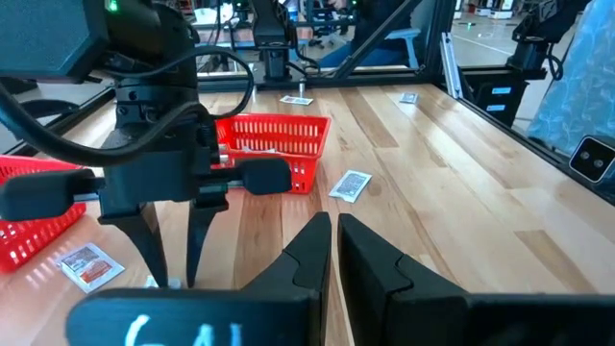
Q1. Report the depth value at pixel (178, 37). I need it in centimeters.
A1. ~21.9 centimeters

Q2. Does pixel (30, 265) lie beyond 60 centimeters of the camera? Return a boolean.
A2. false

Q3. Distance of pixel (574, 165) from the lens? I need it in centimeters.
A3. ~39.1 centimeters

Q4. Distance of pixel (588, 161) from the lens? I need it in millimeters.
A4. ~374 millimeters

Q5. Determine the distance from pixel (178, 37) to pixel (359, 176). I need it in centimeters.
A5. ~26.1 centimeters

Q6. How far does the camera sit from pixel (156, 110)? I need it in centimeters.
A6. ~20.6 centimeters

